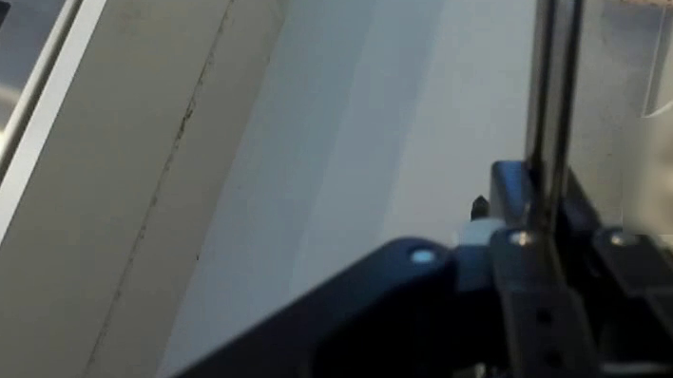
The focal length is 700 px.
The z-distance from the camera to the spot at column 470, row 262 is 5.0 inches.
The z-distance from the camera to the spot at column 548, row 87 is 5.3 inches.
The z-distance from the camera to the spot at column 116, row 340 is 29.9 inches.
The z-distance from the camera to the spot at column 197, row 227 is 34.1 inches.
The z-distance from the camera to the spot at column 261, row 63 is 35.7 inches.
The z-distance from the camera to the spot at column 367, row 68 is 35.8 inches.
